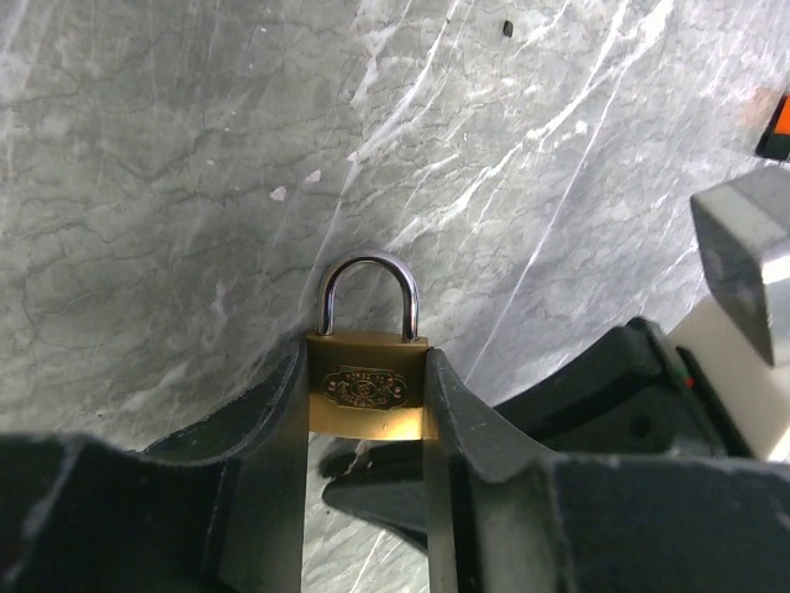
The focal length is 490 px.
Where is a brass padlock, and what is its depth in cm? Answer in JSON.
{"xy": [365, 373], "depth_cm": 11.6}
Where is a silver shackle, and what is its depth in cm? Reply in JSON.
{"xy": [372, 256], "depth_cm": 14.9}
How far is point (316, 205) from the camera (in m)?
0.134
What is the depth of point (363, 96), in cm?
12.9
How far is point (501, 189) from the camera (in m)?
0.180
